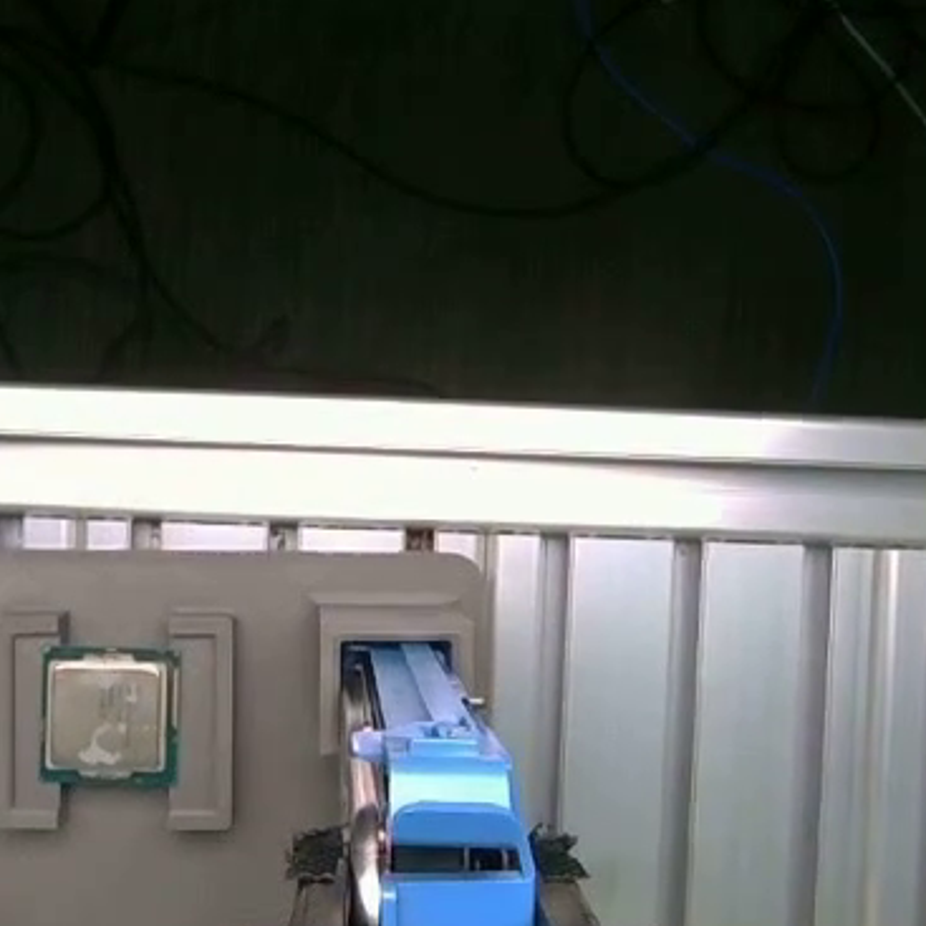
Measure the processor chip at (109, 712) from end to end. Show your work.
Actual size: about 3.6 cm
Endpoints: (108, 779), (111, 648)
Size in pixels = sqrt((111 - 108)^2 + (779 - 648)^2) = 131 px
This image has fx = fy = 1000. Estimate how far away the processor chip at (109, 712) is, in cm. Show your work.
Distance = focal length * actual size / size in pixels = 1000 * 3.6 / 131 = 27.5 cm
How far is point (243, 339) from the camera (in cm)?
111.9
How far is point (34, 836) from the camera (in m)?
0.283
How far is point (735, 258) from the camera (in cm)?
113.5
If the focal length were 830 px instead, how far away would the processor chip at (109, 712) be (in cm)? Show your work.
Distance = focal length * actual size / size in pixels = 830 * 3.6 / 131 = 22.8 cm
